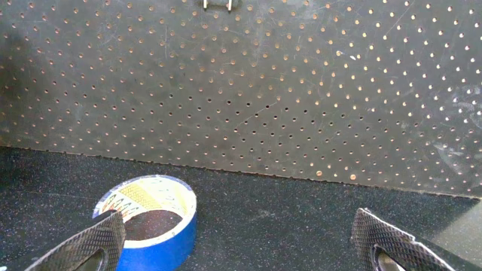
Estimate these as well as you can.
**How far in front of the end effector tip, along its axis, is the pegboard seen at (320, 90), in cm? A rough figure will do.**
25cm

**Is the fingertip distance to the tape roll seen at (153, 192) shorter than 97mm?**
nope

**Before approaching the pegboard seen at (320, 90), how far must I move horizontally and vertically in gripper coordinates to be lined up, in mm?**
102mm right, then 26mm down

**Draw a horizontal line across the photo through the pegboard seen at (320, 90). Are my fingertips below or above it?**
below

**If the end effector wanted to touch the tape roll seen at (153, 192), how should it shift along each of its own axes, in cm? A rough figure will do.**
10cm left, then 11cm down, then 13cm forward

